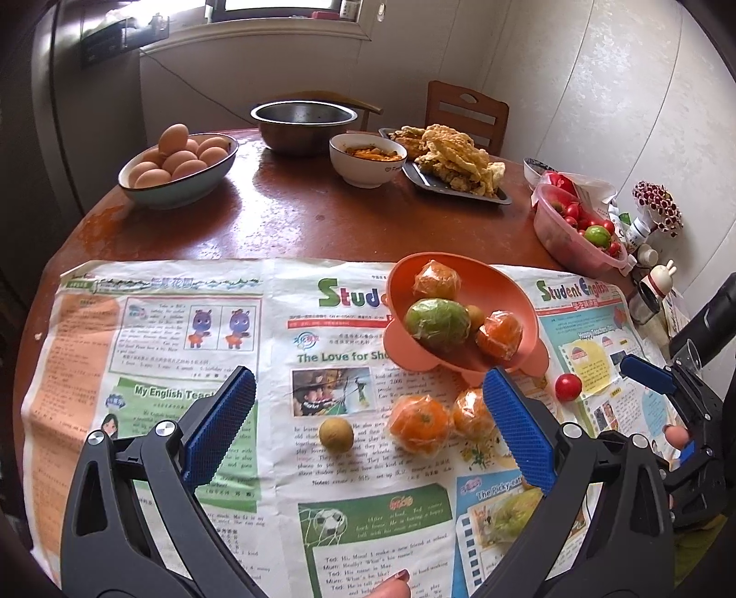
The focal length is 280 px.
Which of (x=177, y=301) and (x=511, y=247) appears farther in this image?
(x=511, y=247)

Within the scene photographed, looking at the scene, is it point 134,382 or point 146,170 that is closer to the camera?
point 134,382

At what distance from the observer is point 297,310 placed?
0.23 meters

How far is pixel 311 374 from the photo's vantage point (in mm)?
201

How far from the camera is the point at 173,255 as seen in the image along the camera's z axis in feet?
0.82

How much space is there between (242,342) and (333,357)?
0.240 feet

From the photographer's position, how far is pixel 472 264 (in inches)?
11.20

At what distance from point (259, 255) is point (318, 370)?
0.14 meters

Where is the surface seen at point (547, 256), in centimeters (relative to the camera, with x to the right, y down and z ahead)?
(28.6, -6.1, 38.3)

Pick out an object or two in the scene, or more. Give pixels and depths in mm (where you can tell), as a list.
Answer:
- wrapped green fruit [437,322]: 203 mm
- white bowl [368,161]: 335 mm
- round wooden table [322,216]: 331 mm
- steel bowl [301,122]
- longan [337,433]: 159 mm
- orange bowl [400,276]: 254 mm

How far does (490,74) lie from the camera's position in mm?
973

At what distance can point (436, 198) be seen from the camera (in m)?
0.42

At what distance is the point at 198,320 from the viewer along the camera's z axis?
208 mm

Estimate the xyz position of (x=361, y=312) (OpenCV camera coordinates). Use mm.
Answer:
(-5, 15, 243)

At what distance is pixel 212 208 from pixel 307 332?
8.72 inches

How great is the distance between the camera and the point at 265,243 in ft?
0.94

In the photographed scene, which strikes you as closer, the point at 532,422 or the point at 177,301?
the point at 532,422

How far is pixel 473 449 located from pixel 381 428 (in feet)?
0.25
